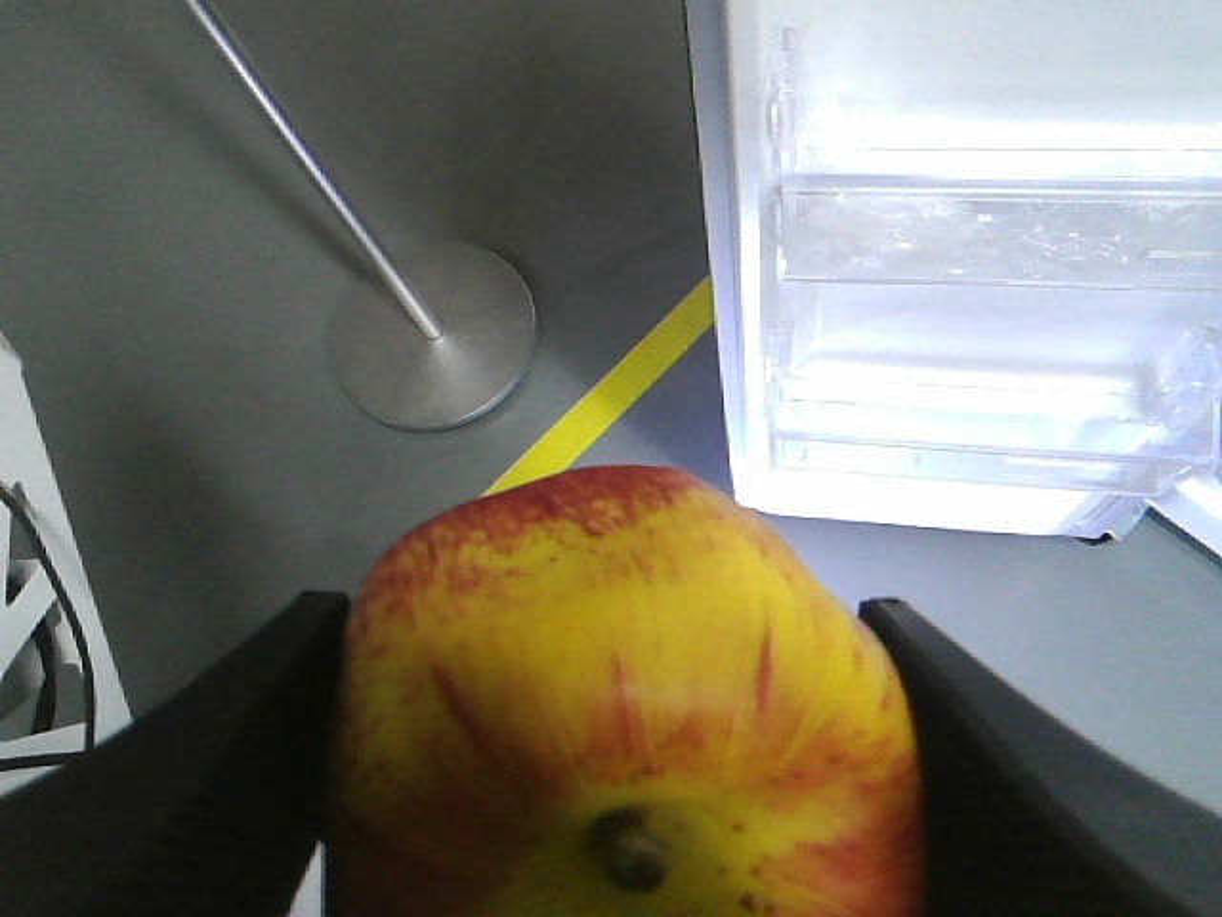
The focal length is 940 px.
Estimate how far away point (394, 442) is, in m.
1.220
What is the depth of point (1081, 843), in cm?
7.0
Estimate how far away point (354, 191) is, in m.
1.391
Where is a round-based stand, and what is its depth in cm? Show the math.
Pixel: (409, 381)
Endpoints: (346, 389), (529, 294)
Apparent size = √((529 - 346)² + (389 - 294)²) = 206 px
True size ≈ 27.5 cm
Depth = focal length × true size / apparent size = 940 × 27.5 / 206 = 125.5 cm
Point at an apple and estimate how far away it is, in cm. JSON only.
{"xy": [613, 707], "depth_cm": 8.5}
